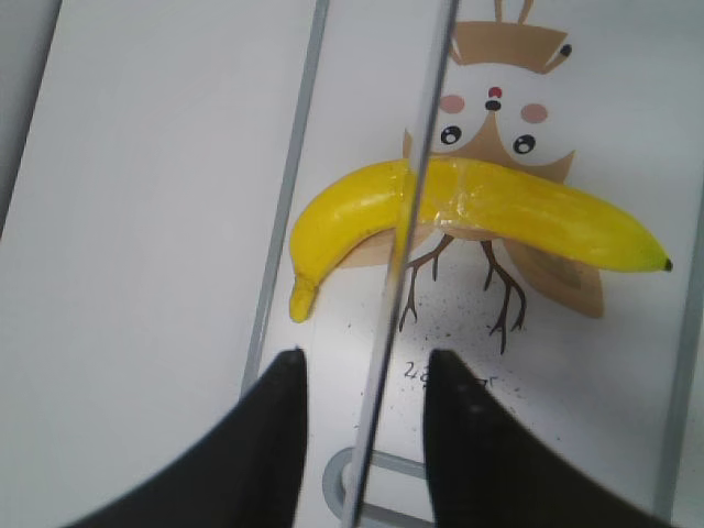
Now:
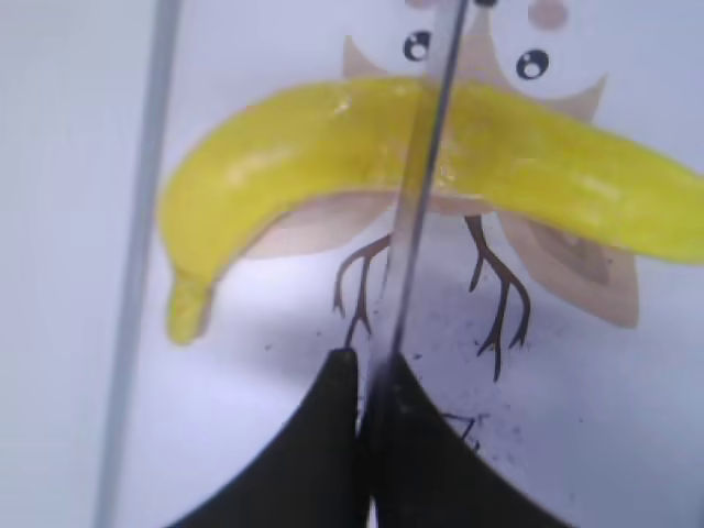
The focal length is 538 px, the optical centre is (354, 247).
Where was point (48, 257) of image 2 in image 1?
[218, 267]
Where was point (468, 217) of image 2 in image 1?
[482, 241]
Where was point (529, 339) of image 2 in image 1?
[525, 325]
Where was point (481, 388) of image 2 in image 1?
[492, 358]
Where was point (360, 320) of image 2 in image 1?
[410, 309]
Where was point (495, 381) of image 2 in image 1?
[501, 353]
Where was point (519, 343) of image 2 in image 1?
[518, 328]
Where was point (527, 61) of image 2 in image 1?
[520, 142]
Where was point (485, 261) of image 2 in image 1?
[494, 271]
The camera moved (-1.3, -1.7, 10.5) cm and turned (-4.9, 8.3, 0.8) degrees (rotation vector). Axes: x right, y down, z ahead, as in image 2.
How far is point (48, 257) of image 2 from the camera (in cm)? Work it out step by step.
Same point in image 1: (218, 267)
Lens distortion: small
Without the rotation = (218, 267) rotated by (4.9, -8.3, -0.8) degrees = (131, 223)
Parallax in x = 131 - 48 = 83 px
Pixels from centre = 131 - 354 = -223 px
Depth = (focal length * move right - pixels from centre * move ahead) / parallax = (538 * (-1.3) - (-223) * 10.5) / 83 = (-699.4 - (-2341.5)) / 83 = 1642.1 / 83 = 19.8 cm
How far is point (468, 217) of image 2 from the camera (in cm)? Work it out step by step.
Same point in image 1: (482, 241)
Lens distortion: small
Without the rotation = (482, 241) rotated by (4.9, -8.3, -0.8) degrees = (402, 194)
Parallax in x = 402 - 468 = -66 px
Pixels from centre = 402 - 354 = 48 px
Depth = (focal length * move right - pixels from centre * move ahead) / parallax = (538 * (-1.3) - 48 * 10.5) / (-66) = (-699.4 - 504) / (-66) = -1203.4 / (-66) = 18.2 cm
